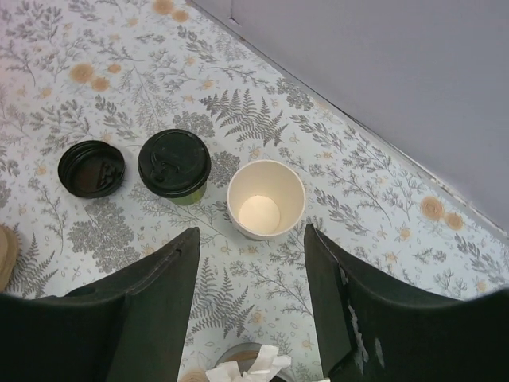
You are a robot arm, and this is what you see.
Prompt: How wide should I open the fingers to get around the loose black lid? Give it in inches. Roughly is fine. Digits only.
Response: 4

Prompt: what is distance between the lidless cream-and-green cup located at (265,199) and the loose black lid located at (91,169)
Give it in inches. Roughly is fine. Digits only.
Response: 11

Prompt: Work out how far the loose black lid is from the camera's viewpoint. Give it in inches. Roughly is fine. Digits only.
Response: 19

